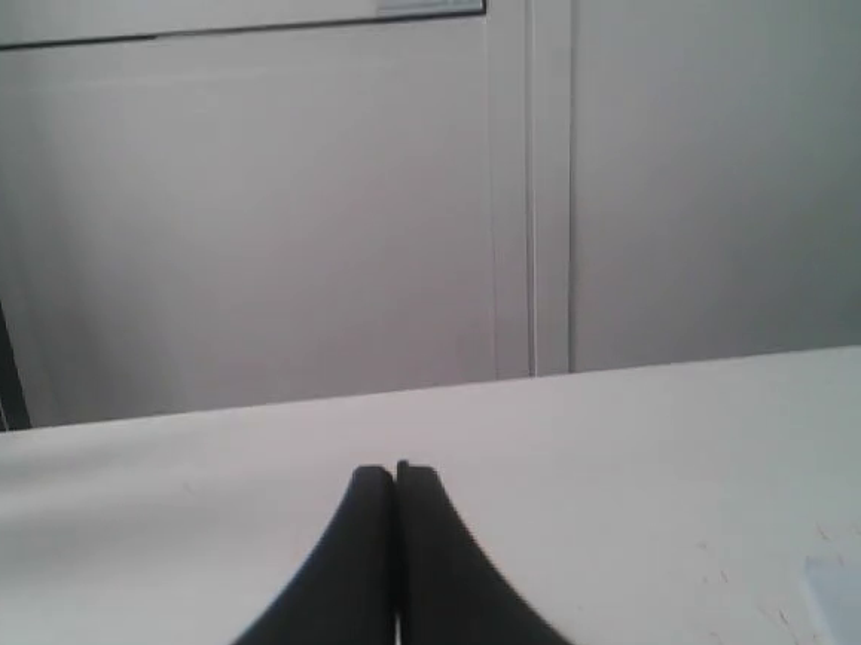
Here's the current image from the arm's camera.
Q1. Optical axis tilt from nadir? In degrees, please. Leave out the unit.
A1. 72

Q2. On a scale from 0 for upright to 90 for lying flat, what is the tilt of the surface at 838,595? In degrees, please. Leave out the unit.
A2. 88

